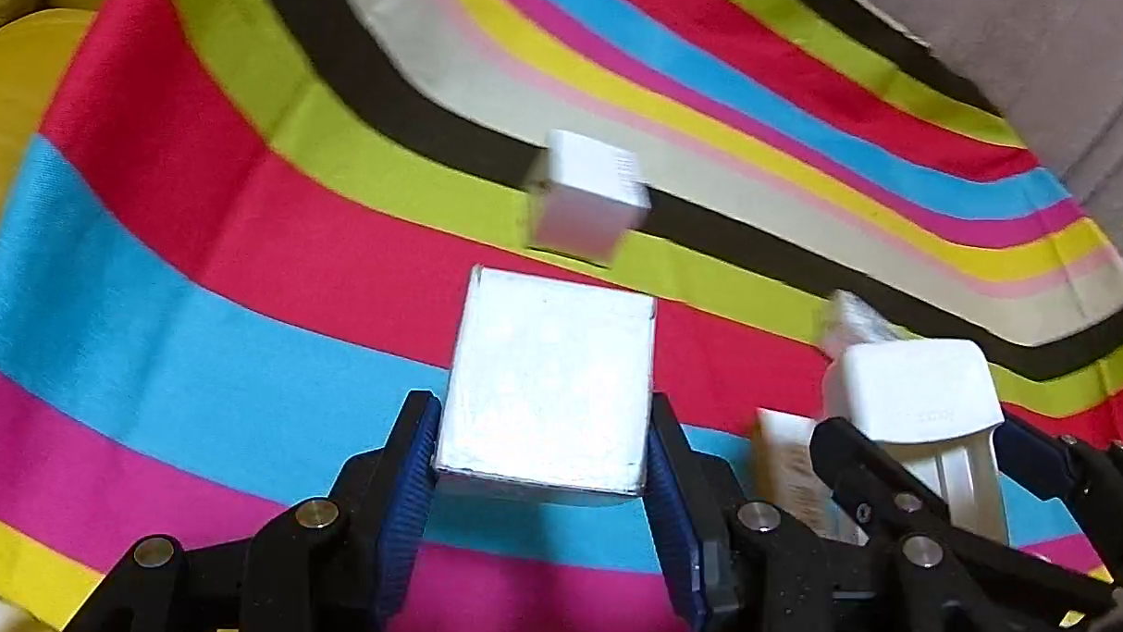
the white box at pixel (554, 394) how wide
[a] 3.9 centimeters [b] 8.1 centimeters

a

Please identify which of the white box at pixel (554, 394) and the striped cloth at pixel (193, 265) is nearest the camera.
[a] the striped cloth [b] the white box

b

